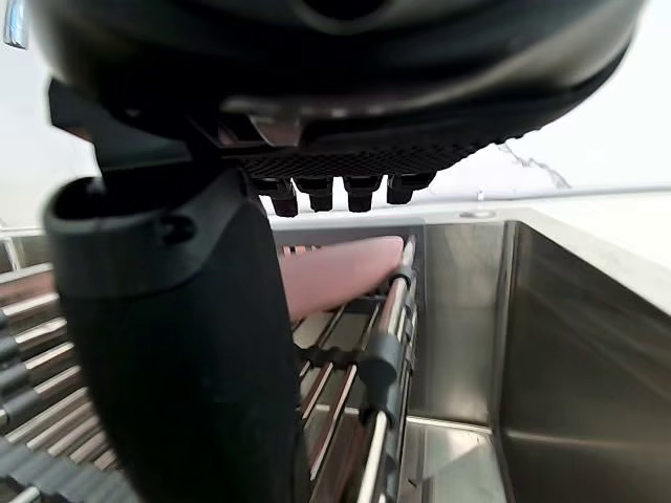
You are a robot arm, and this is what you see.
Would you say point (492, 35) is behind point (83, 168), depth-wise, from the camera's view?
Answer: nope
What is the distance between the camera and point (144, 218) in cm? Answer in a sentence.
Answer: Point (144, 218) appears at a camera distance of 4.2 centimetres.
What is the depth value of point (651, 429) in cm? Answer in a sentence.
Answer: Measured from the camera, point (651, 429) is 10.1 centimetres away.
